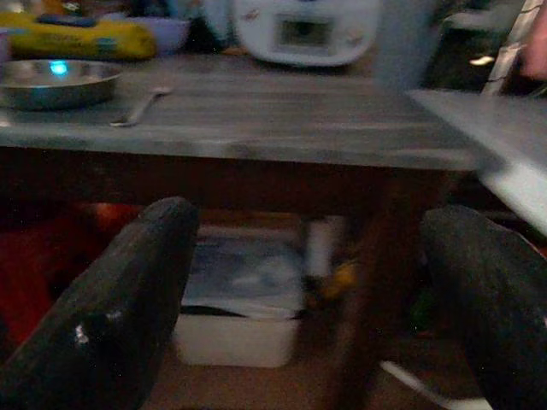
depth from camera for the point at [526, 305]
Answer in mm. 61 mm.
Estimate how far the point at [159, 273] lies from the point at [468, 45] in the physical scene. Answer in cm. 86.0 cm.
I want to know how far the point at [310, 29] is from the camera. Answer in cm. 63.0 cm.
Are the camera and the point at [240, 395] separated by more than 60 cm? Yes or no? Yes.
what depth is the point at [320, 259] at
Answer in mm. 838 mm.
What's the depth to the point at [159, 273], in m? 0.070 m.
